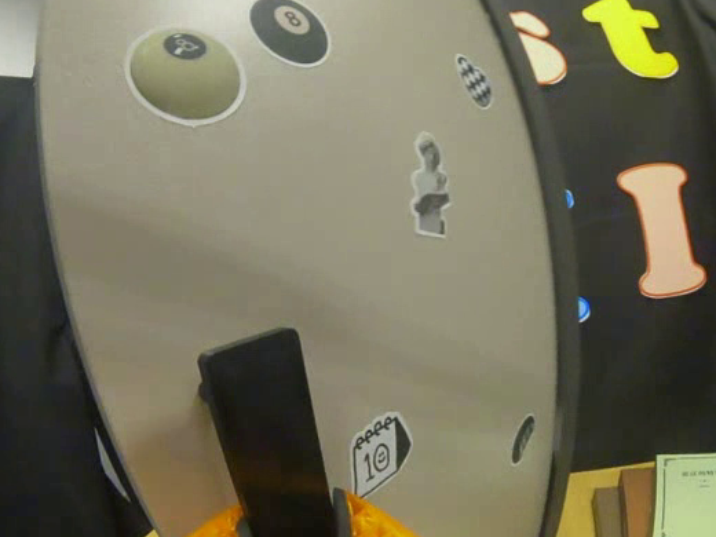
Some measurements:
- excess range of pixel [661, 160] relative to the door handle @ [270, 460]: 55 centimeters
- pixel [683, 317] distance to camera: 70 centimeters
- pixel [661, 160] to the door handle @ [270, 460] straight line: 88 centimeters
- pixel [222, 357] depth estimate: 11 centimeters
